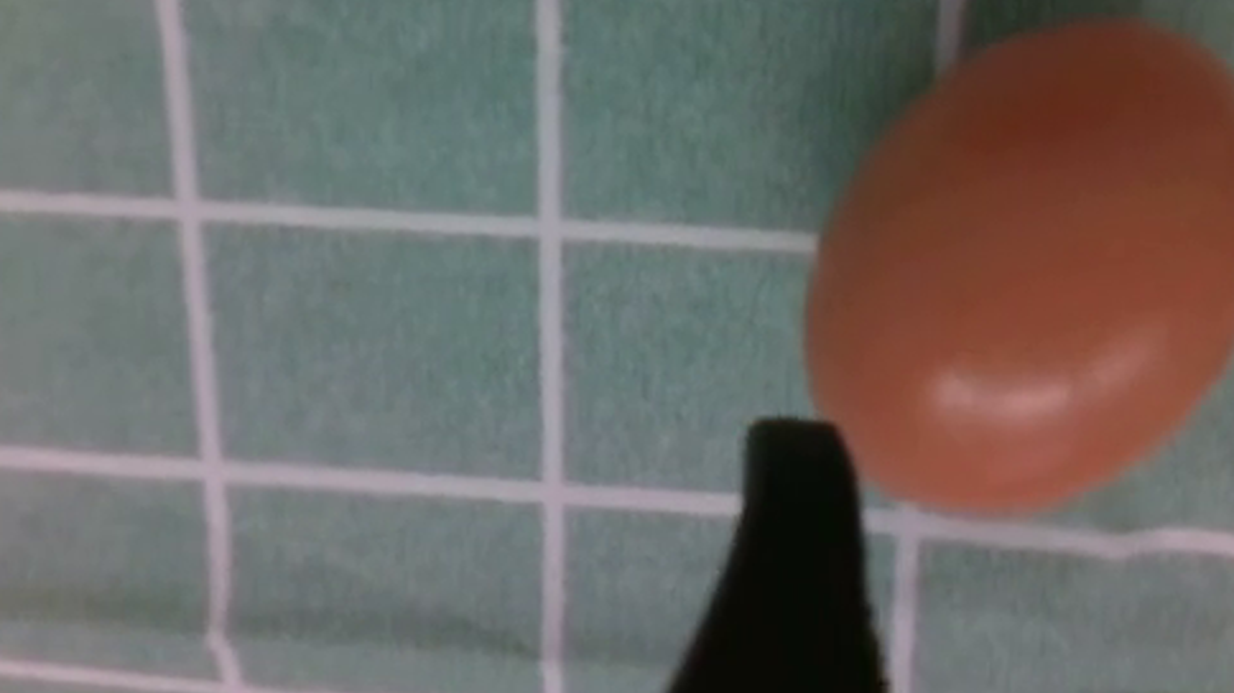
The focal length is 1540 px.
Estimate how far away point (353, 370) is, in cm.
24.0
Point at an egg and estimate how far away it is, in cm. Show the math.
Position in the image: (1041, 261)
Edge pixels: (885, 135), (1200, 402)
Apparent size = √((1200 - 885)² + (402 - 135)²) = 413 px
Actual size ≈ 4.6 cm
Depth = focal length · actual size / apparent size = 1540 · 4.6 / 413 = 17.2 cm
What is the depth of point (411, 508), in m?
0.249
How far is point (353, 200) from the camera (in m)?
0.229
